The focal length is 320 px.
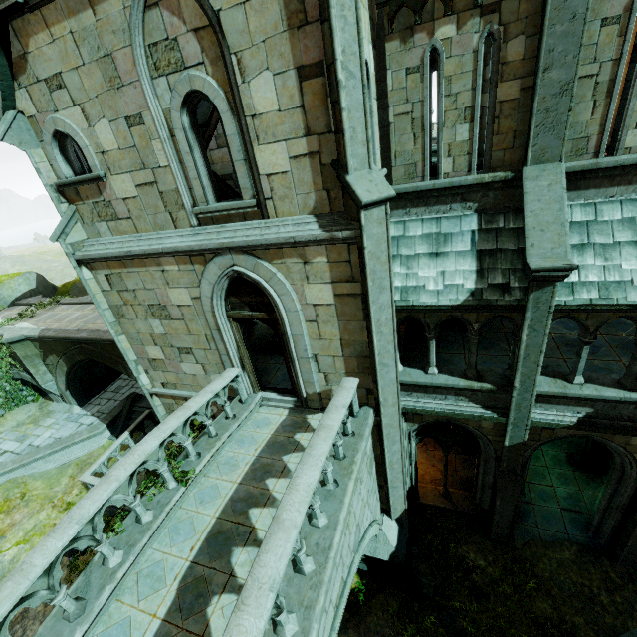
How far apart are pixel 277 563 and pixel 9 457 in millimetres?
19358

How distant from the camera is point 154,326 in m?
8.71

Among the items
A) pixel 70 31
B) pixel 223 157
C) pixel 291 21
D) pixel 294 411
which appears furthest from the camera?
pixel 223 157

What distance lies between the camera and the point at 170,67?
5520 millimetres

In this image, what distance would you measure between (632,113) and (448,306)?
4610 millimetres

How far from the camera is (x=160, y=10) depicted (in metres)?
5.13

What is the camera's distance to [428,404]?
880 centimetres

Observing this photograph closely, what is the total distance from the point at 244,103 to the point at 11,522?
1914 cm

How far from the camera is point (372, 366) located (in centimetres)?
703

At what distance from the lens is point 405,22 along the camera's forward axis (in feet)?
20.0

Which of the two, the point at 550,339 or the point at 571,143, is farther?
the point at 550,339

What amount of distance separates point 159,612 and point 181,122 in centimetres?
800

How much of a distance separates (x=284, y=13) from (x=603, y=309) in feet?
25.0

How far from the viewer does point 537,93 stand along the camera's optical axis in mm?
5848

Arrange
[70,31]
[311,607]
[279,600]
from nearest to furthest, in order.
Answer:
[279,600]
[311,607]
[70,31]

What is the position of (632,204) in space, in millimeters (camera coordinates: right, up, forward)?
(6127, 2224, 6215)

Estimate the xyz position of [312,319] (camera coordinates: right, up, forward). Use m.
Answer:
(-0.14, -0.03, 6.96)

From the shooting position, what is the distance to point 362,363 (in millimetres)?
7145

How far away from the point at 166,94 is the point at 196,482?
747 cm

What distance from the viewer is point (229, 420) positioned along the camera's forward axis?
7941 millimetres

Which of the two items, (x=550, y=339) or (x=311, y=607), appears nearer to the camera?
(x=311, y=607)

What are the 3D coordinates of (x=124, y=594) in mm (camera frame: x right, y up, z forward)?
(-2996, -4275, 4930)

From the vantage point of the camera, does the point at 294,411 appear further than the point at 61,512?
No
